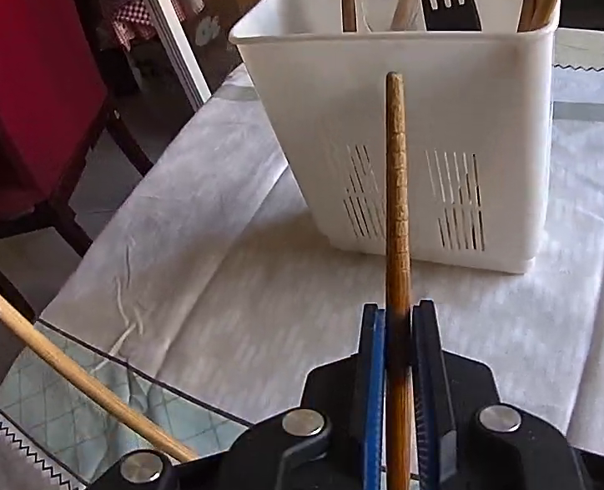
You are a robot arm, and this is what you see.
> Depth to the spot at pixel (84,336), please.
0.353 m
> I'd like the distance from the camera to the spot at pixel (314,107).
0.231 m
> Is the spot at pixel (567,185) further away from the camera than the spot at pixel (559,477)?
yes
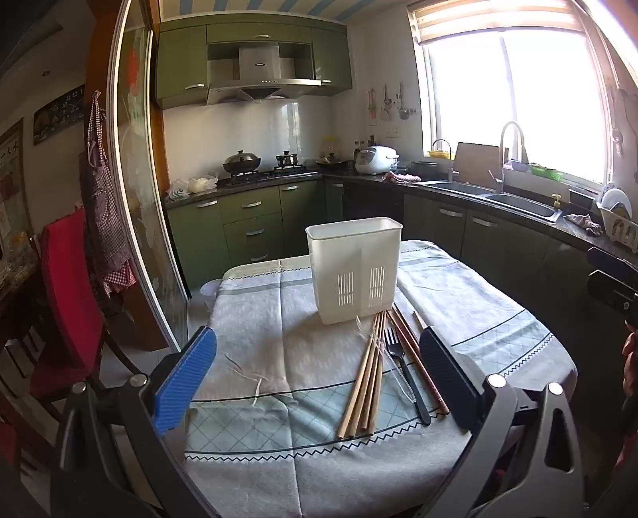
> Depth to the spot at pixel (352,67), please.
1.839 m
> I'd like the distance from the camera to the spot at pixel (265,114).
2.026 m
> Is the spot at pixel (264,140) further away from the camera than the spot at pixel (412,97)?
yes
